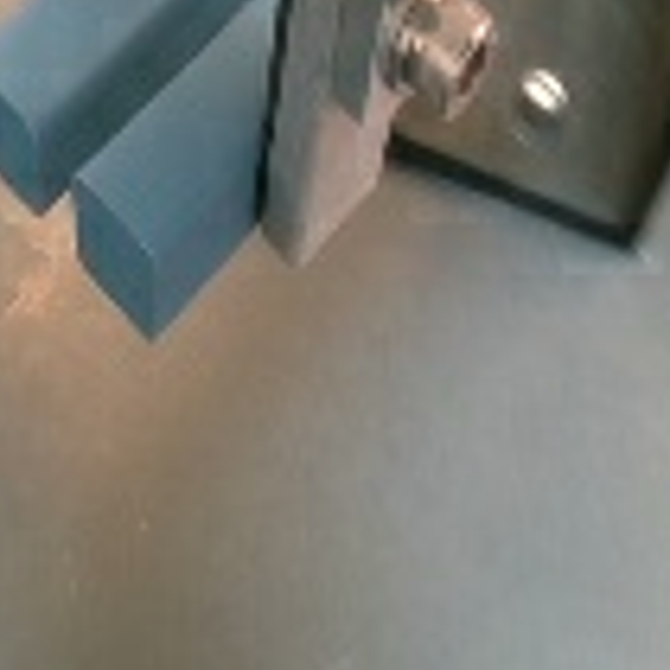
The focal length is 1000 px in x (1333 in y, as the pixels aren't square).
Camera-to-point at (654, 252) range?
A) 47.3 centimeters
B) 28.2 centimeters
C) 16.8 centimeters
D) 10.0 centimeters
B
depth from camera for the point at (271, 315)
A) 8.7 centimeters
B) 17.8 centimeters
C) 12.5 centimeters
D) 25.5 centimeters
D
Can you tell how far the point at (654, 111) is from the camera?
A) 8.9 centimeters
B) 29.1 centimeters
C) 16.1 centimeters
B
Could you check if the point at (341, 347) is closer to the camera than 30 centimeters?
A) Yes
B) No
A
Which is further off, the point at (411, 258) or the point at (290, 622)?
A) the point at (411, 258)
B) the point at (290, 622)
A
